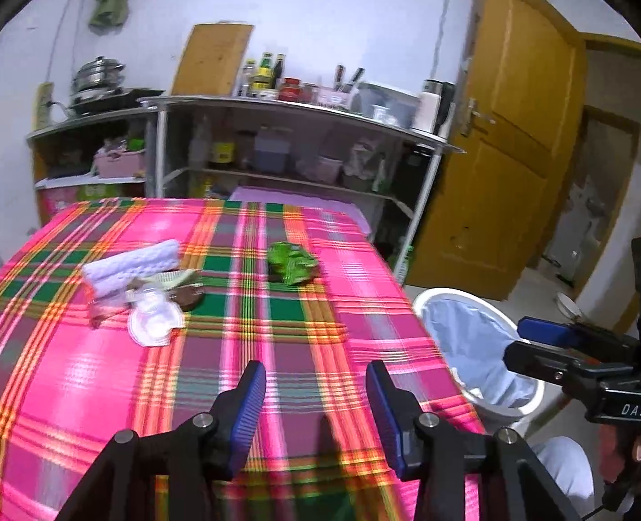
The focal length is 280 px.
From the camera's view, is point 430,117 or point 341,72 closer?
point 430,117

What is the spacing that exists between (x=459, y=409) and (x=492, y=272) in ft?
4.833

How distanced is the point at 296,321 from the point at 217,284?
3.81 inches

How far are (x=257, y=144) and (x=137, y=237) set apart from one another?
931 mm

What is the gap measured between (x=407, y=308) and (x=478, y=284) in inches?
53.83

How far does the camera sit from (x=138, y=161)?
803 mm

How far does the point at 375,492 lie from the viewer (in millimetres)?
127

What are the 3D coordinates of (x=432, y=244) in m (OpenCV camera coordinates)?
(0.540, -0.088, 1.259)

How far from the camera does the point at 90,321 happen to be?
189mm

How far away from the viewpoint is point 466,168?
1.080m

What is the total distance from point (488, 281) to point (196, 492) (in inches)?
67.18

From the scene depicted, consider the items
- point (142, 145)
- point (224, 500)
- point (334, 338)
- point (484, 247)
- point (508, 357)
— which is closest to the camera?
point (224, 500)

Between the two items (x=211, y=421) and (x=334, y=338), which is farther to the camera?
(x=334, y=338)

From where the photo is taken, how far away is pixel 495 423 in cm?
23.8

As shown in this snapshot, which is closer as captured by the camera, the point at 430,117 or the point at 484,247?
the point at 430,117

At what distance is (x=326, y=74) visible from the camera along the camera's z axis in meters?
1.127

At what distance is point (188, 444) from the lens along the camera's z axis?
5.6cm

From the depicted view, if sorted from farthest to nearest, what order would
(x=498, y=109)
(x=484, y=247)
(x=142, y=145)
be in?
(x=484, y=247), (x=498, y=109), (x=142, y=145)

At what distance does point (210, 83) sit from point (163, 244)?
1168 mm

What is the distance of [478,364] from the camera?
413 mm

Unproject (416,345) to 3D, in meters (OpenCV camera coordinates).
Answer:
(0.099, 0.085, 0.260)

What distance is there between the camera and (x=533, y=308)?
5.047 ft

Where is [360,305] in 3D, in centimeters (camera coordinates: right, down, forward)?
(4.4, 4.9, 30.0)
